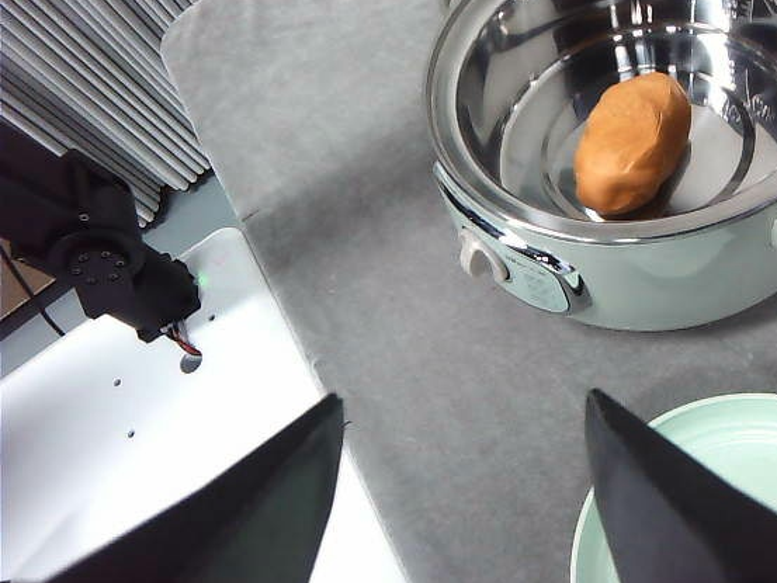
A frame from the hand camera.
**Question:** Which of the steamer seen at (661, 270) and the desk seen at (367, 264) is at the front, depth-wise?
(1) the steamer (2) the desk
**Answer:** (1) the steamer

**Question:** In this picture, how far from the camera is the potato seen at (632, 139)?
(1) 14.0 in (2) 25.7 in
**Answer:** (1) 14.0 in

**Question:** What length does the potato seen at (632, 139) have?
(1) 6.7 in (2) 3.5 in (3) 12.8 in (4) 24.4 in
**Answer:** (2) 3.5 in

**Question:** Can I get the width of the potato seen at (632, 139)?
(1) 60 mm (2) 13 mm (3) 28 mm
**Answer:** (1) 60 mm

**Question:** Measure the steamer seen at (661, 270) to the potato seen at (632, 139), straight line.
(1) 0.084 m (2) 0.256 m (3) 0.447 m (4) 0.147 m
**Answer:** (1) 0.084 m

